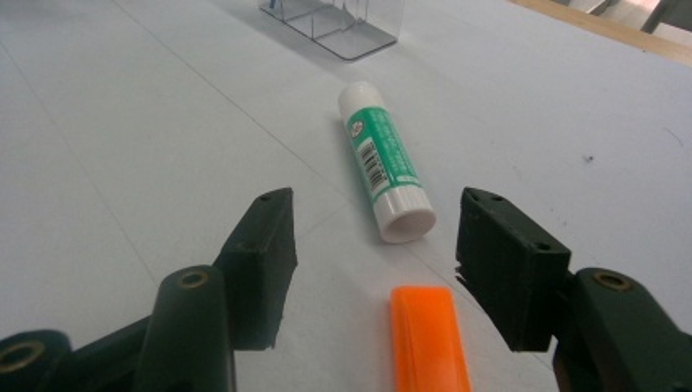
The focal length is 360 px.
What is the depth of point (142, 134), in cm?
20.8
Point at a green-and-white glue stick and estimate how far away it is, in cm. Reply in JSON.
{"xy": [385, 164], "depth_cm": 16.4}
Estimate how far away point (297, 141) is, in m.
0.21
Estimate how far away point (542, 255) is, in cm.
6.8
